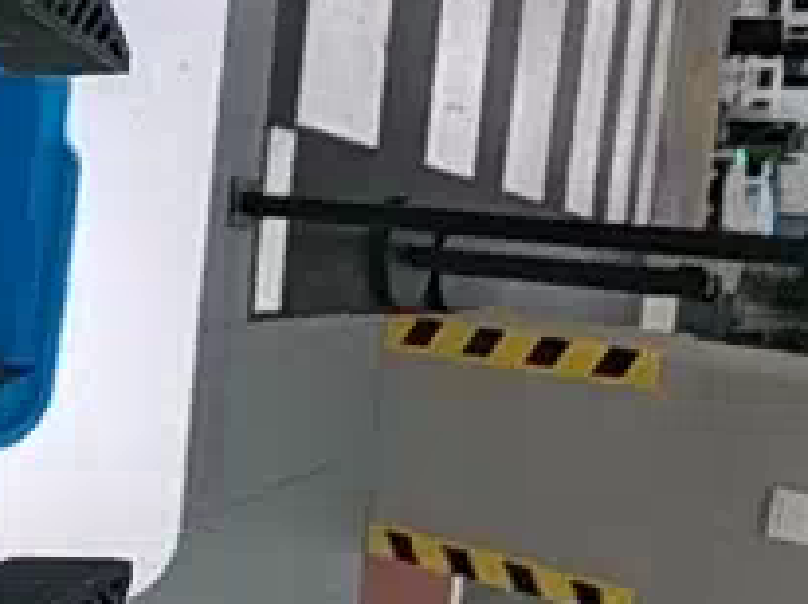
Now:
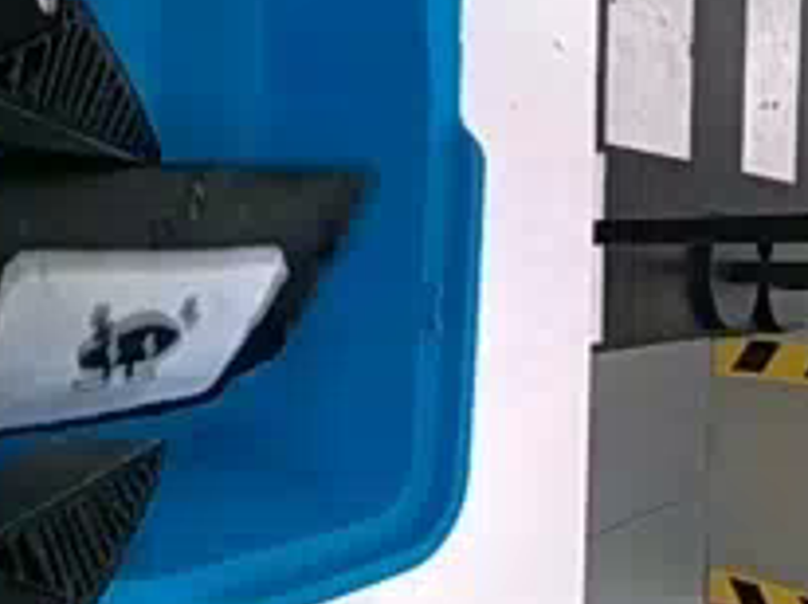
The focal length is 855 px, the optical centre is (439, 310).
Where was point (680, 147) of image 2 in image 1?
[369, 135]
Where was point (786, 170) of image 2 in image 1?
[465, 168]
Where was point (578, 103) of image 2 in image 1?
[200, 116]
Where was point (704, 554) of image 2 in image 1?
[365, 510]
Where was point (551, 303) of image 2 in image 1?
[164, 272]
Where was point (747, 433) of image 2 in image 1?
[409, 401]
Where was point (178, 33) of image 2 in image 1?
out of view
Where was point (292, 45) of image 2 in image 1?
out of view
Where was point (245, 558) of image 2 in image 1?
out of view
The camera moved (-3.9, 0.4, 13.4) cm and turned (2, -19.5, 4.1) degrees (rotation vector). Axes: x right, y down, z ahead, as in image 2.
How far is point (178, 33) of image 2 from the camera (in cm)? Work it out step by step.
In image 1: out of view, so can't triangulate
Depth ≈ 25.7 cm
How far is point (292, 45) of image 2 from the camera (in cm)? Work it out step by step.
In image 1: out of view, so can't triangulate
Depth ≈ 26.0 cm
